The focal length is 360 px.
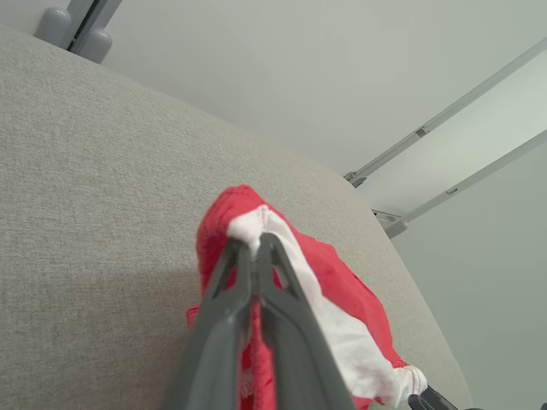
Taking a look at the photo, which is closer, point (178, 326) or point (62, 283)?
point (62, 283)

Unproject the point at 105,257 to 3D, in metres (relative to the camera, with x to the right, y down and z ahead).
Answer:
(-0.103, 0.032, 0.216)

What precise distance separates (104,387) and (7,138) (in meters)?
0.163

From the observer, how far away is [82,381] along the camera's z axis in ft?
0.537

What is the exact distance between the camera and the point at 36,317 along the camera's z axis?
16.5 cm

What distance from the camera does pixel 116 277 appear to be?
0.213 meters

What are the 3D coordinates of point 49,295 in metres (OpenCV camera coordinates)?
(-0.114, 0.046, 0.177)

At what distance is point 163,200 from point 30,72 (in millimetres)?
146

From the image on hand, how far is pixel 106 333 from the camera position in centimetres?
18.7

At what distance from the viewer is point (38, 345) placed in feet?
0.521

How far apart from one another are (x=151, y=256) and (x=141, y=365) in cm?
7.5

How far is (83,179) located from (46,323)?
0.108m

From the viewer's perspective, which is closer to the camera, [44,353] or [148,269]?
[44,353]

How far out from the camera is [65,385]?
15.8 centimetres

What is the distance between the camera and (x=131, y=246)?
0.776ft

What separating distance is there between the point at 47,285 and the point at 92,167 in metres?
0.105

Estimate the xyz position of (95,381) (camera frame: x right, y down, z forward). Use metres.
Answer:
(-0.086, 0.086, 0.168)

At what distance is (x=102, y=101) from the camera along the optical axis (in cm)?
32.3

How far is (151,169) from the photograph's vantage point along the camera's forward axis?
307 mm

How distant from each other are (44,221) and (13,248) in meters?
0.027

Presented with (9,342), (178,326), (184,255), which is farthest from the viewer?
(184,255)

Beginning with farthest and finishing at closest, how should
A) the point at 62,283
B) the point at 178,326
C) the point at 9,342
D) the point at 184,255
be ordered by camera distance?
the point at 184,255 → the point at 178,326 → the point at 62,283 → the point at 9,342

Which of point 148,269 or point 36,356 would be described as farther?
point 148,269
